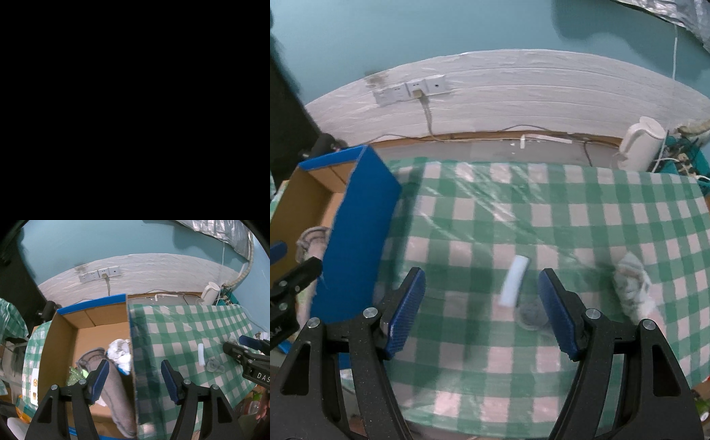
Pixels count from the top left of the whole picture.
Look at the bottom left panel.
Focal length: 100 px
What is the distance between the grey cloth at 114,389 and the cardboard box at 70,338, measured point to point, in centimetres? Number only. 25.5
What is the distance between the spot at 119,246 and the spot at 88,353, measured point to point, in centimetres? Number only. 68.6
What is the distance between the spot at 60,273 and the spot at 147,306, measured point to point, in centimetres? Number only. 80.1
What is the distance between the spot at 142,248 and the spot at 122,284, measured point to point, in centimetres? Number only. 34.3
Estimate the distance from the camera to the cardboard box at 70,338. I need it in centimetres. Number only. 30.9
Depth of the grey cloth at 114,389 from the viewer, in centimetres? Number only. 15.0
